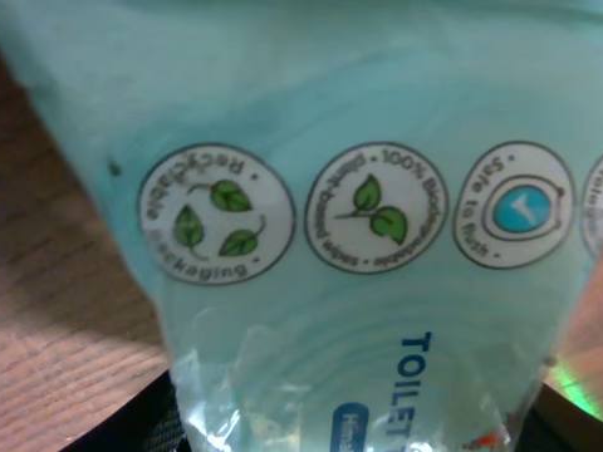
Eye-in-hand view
[request] What distance is the surface at x=60, y=393 from the camera at? Answer in cm. No need to be exact. Number only.
[reply] 10
[request] Please estimate how far the surface at x=57, y=247 lies from the surface at x=102, y=349. Answer in cm. No need to be exact. Number only.
[reply] 3
[request] depth from camera for the surface at x=33, y=378
Answer in cm. No need to be exact. Number only.
[reply] 9
[request] For the surface at x=57, y=247 and the surface at x=153, y=369, whose distance to the camera is larger?
[reply] surface at x=153, y=369
